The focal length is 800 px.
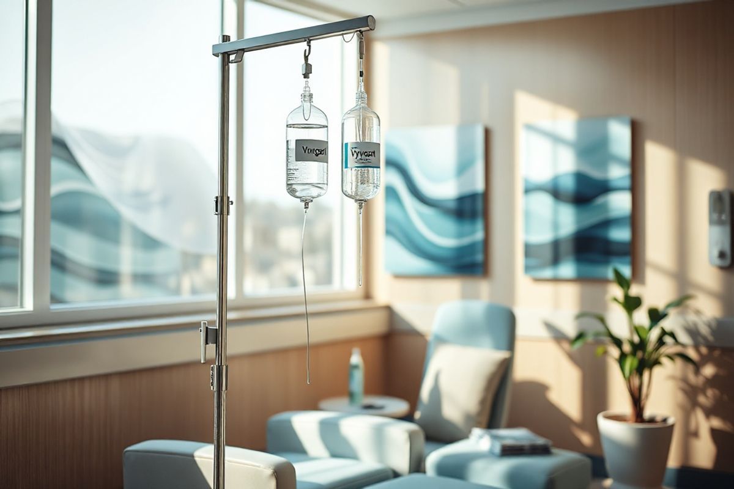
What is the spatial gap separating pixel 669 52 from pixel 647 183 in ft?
2.23

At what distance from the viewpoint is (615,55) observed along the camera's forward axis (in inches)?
169

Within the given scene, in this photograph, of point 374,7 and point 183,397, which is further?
point 374,7

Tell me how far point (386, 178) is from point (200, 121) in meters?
1.39

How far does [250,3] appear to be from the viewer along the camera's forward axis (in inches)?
165

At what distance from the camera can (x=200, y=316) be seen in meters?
3.66

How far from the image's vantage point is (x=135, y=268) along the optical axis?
3555mm

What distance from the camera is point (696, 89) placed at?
4078mm

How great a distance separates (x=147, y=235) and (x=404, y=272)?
1749 mm

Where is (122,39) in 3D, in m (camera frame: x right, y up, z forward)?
(-1.06, 0.89, 3.47)

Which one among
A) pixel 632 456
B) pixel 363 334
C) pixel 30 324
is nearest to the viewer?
pixel 30 324

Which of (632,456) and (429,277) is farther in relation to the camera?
(429,277)

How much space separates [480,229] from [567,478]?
6.04ft

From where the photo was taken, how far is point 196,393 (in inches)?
139

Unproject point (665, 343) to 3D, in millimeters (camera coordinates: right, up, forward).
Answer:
(1461, -487, 3943)

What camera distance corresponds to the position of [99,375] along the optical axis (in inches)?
121

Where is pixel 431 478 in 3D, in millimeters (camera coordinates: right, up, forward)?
(233, -848, 2910)

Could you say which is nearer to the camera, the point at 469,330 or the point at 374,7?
the point at 469,330

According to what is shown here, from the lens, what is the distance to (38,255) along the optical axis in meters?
3.07

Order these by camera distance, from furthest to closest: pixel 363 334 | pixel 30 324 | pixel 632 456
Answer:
pixel 363 334, pixel 632 456, pixel 30 324

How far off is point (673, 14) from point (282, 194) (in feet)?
7.37

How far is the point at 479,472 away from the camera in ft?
10.2

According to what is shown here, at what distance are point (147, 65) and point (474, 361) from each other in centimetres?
202
